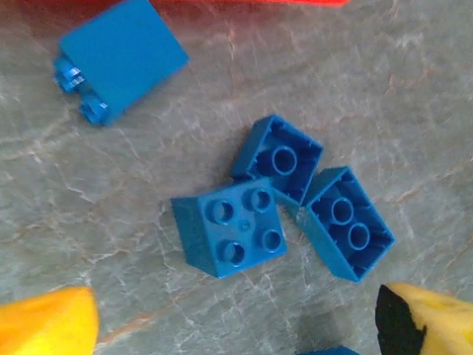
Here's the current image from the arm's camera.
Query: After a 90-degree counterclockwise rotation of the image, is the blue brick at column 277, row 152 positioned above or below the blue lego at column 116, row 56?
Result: Above.
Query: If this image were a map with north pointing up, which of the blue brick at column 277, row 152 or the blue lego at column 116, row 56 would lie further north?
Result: The blue lego.
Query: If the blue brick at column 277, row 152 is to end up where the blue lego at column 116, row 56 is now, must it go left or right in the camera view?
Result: Left.
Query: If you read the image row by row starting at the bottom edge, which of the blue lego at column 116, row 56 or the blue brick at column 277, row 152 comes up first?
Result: The blue brick.
